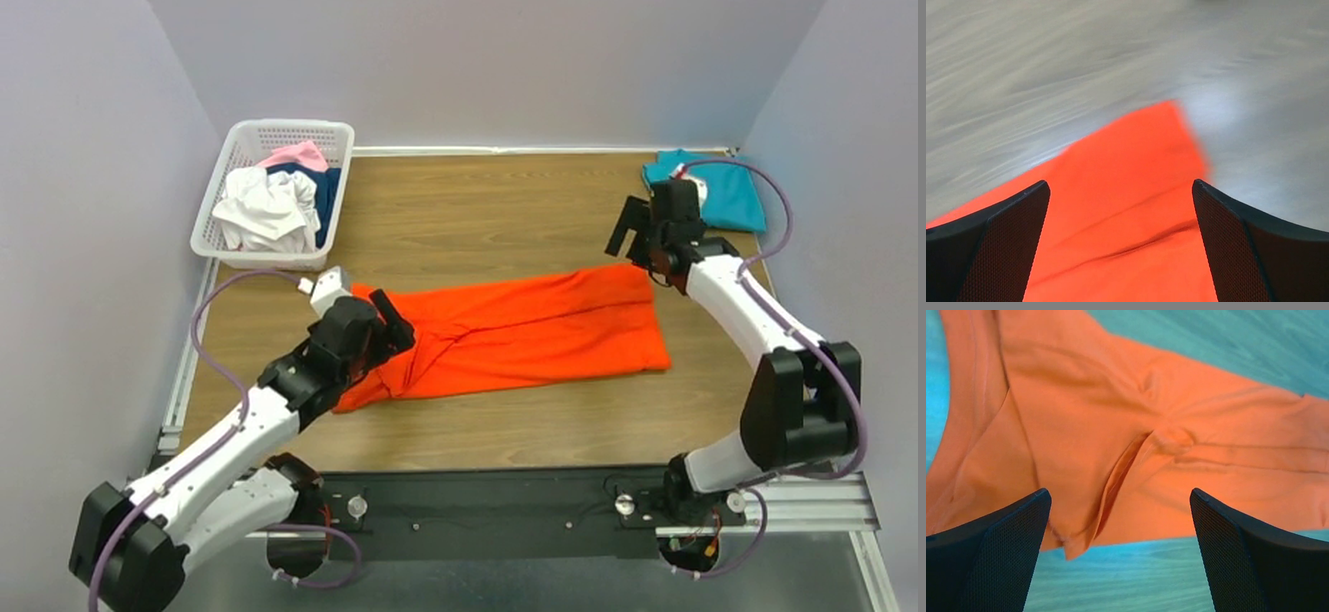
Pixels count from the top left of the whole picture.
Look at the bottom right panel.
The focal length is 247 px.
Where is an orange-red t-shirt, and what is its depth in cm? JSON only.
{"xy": [1083, 416], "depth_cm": 24.0}
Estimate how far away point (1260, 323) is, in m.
0.353
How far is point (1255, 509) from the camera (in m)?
0.373
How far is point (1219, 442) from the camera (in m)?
0.325
